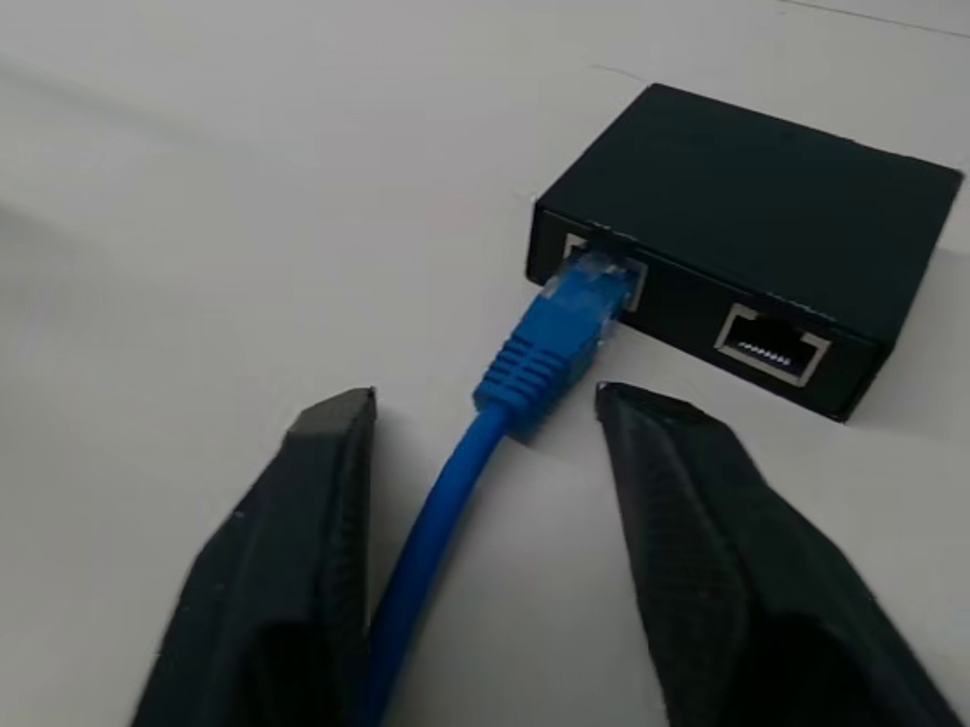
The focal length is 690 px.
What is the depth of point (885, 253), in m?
0.109
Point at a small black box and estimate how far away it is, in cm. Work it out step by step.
Position in the image: (779, 235)
Edges: (575, 163), (911, 301)
Apparent size = sqrt((911 - 575)^2 + (301 - 163)^2) = 363 px
True size: about 5.8 cm
Depth = focal length * true size / apparent size = 690 * 5.8 / 363 = 11.0 cm
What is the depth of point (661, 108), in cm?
13.8
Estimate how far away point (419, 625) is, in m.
0.089
